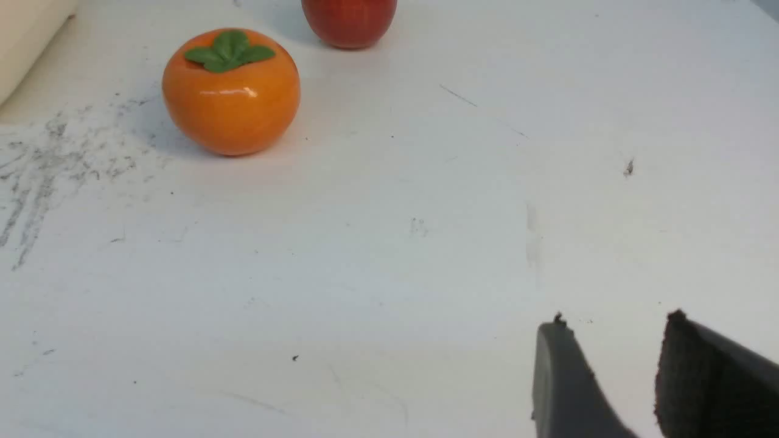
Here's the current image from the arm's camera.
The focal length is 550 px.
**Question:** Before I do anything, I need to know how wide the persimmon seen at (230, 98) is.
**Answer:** 8.1 cm

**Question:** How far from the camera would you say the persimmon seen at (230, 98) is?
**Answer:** 32.1 cm

